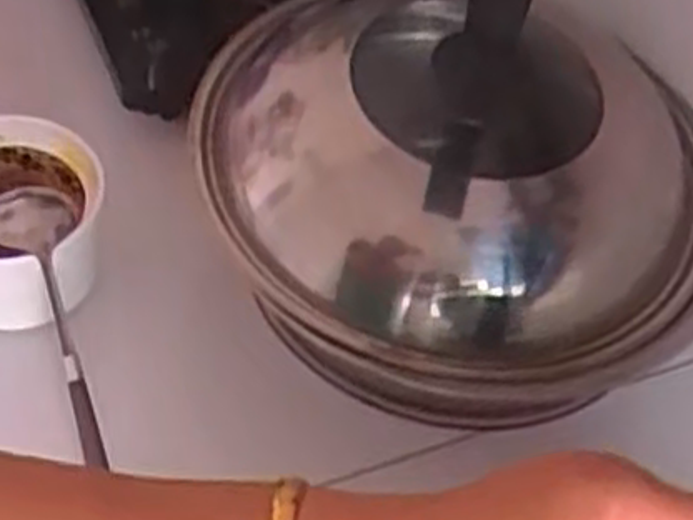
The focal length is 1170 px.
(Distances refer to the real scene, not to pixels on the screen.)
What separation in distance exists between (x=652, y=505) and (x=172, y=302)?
0.522 meters

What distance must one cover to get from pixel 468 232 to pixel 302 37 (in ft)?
0.639

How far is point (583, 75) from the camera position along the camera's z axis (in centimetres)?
77.6

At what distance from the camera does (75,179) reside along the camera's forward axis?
81.2 centimetres

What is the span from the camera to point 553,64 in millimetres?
771

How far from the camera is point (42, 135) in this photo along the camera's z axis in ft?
2.651

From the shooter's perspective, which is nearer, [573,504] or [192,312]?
[573,504]

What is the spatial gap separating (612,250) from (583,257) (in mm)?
20

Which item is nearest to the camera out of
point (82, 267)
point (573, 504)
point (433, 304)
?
point (573, 504)

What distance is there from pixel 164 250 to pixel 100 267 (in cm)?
5.7

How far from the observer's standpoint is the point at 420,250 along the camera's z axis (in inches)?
28.48

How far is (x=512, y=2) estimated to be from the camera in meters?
0.715

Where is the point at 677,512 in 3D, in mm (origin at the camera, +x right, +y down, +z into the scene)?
(94, 72, 339)

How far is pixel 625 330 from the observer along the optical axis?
72.2 centimetres

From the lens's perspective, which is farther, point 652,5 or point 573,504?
point 652,5

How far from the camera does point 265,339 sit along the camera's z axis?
2.699ft

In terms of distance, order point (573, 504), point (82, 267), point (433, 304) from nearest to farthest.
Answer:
point (573, 504) < point (433, 304) < point (82, 267)

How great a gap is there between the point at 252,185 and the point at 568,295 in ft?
0.773

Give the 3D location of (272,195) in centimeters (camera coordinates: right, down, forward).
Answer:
(-5.0, -4.3, 79.3)

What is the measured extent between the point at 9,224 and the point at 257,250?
168 mm

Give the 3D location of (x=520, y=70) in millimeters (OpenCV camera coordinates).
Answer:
(113, -123, 768)

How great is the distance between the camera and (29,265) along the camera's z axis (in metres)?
0.727
